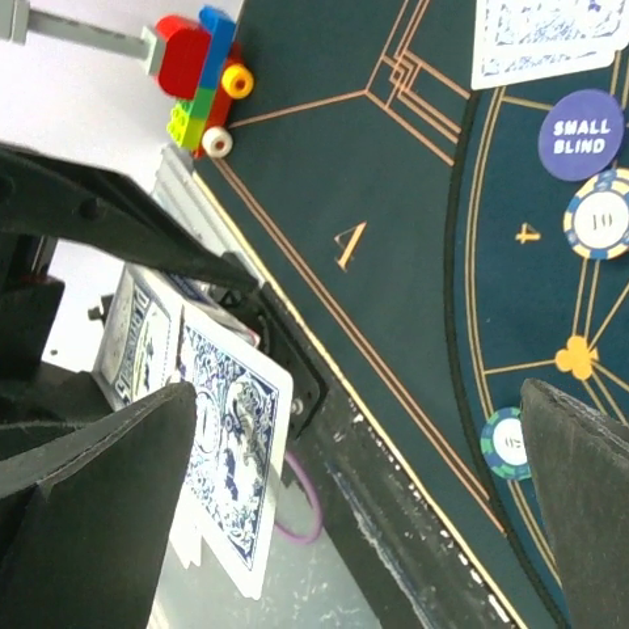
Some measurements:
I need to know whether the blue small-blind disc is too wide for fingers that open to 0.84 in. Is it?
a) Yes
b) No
a
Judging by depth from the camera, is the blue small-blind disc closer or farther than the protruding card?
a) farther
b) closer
a
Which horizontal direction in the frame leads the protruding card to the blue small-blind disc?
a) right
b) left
a
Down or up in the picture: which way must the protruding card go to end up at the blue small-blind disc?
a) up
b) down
a
